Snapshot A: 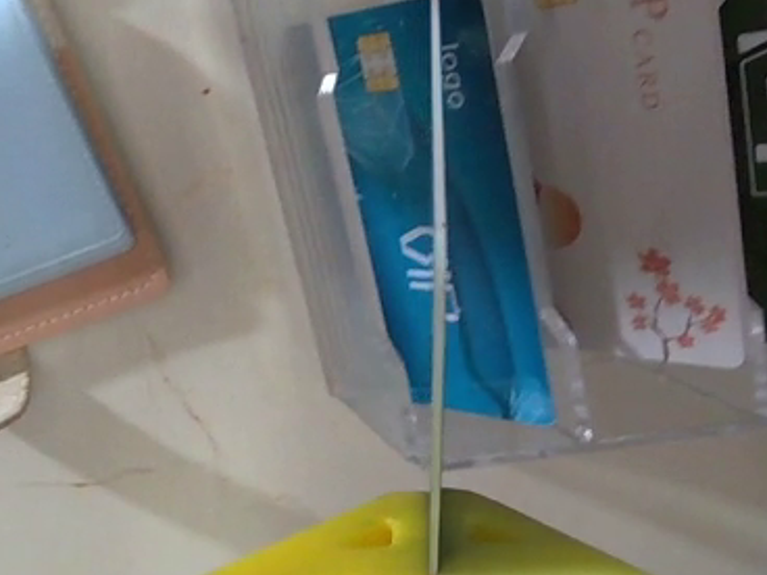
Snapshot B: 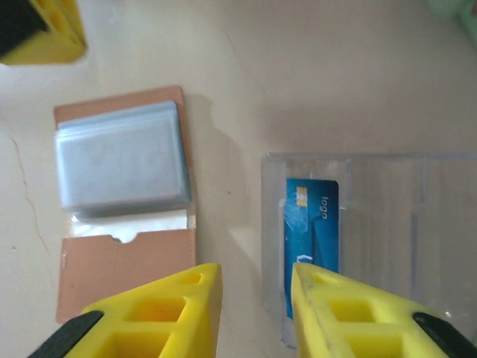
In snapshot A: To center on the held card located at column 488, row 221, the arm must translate right.
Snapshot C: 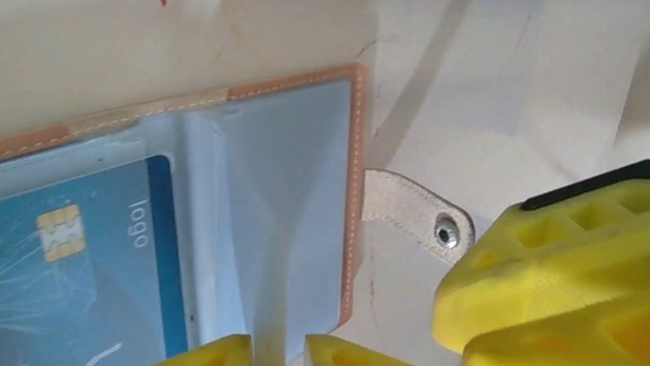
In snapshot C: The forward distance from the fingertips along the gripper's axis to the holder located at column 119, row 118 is 3.8 cm.
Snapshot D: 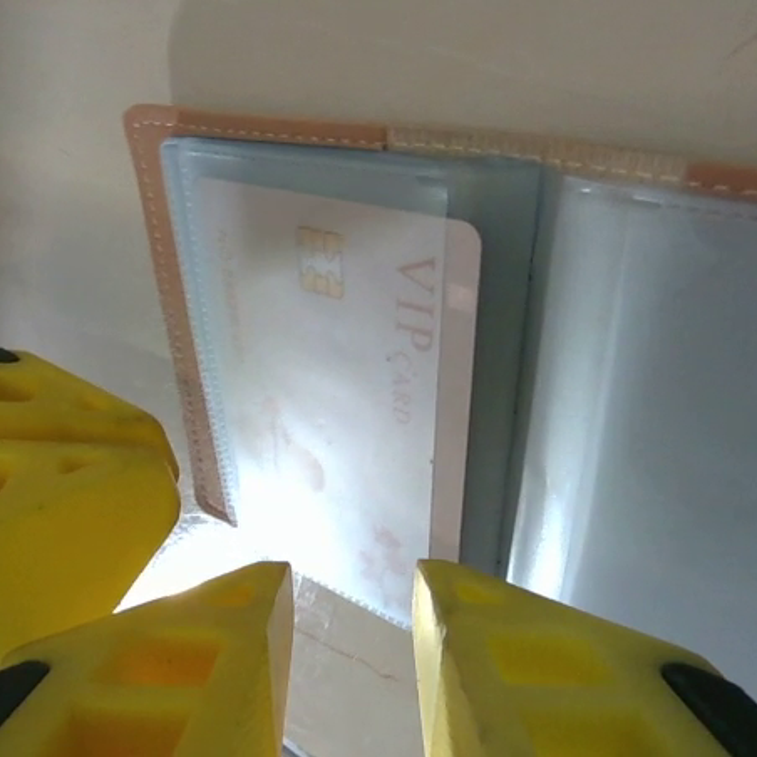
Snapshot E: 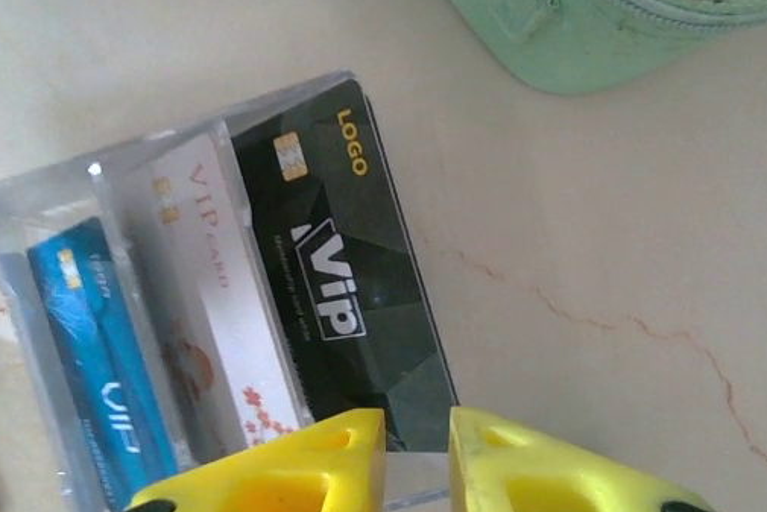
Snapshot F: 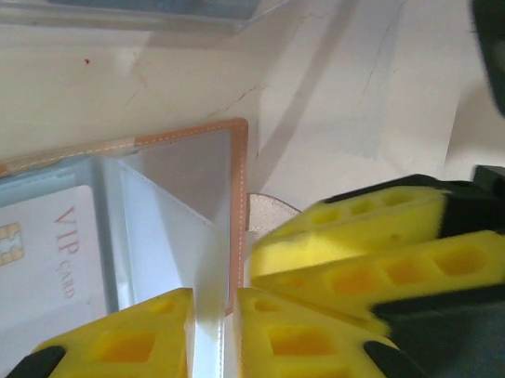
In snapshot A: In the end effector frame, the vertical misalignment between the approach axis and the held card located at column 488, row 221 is 0.7 cm up.
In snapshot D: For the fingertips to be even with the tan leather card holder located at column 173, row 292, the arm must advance 7.0 cm.
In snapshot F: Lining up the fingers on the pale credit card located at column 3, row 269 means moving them 5.7 cm left and 0.5 cm up.
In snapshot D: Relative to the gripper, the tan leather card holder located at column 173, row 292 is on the left.
